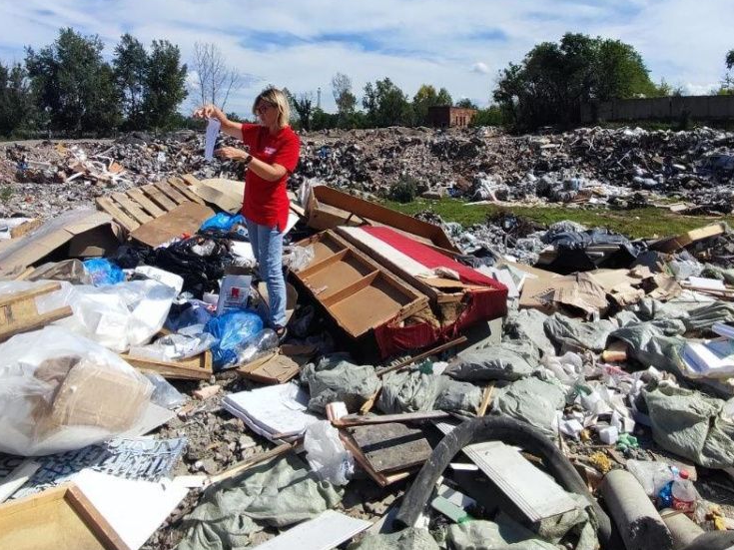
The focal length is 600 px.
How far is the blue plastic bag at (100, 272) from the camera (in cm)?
477.7
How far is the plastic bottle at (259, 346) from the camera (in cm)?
397.7
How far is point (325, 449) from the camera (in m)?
2.727
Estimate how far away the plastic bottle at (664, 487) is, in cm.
272.3
